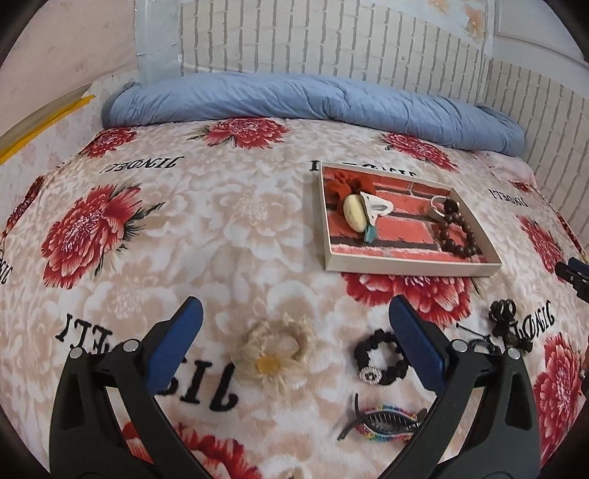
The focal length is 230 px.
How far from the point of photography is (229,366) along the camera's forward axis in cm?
19.0

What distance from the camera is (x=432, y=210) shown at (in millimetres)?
376

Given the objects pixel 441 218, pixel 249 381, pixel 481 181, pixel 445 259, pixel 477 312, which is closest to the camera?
pixel 249 381

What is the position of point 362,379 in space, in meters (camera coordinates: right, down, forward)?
(0.068, 0.146, 0.188)

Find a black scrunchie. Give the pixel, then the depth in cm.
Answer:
(381,359), 20.4 cm

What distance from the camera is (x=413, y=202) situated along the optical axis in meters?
0.416

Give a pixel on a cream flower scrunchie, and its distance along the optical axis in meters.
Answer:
(274, 353), 0.183 meters

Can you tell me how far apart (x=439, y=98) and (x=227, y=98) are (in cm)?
92.9

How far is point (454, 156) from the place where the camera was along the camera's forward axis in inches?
27.06

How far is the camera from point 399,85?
959mm

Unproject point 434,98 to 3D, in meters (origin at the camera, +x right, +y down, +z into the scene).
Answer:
(0.653, -0.635, 0.768)

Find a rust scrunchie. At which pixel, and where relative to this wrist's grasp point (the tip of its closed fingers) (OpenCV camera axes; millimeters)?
(346, 182), offset (92, -127, 259)

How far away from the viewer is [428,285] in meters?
0.282

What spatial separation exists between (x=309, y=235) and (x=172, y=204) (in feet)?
0.791

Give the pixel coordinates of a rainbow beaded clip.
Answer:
(383, 422)

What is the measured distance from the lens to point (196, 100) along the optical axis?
0.649m

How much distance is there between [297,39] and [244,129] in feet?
2.271

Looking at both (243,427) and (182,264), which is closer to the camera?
(243,427)

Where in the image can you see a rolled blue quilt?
(313,101)

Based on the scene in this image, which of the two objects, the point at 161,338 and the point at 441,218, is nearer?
the point at 161,338

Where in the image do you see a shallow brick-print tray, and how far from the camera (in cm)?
[408,266], 26.8 cm

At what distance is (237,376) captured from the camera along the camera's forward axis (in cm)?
18.4

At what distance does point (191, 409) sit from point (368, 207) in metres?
0.323
